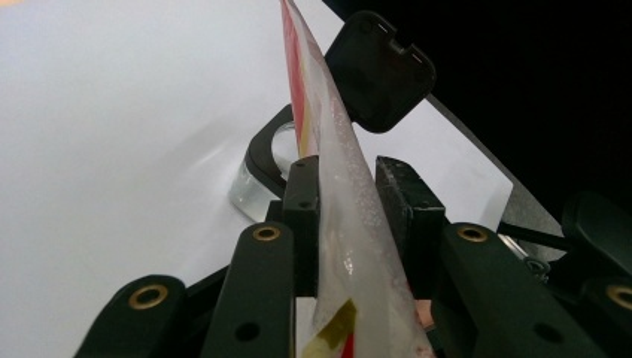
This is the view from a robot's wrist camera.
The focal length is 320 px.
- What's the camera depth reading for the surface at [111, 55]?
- 11.6 in
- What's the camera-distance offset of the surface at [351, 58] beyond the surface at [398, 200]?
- 5.5 in
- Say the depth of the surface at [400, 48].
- 8.2 in
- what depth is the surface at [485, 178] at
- 17.2 in
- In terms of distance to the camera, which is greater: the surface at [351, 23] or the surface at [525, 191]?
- The surface at [525, 191]
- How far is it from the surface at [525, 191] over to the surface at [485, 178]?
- 44.1 in
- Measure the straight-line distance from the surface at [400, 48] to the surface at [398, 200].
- 6.1 in
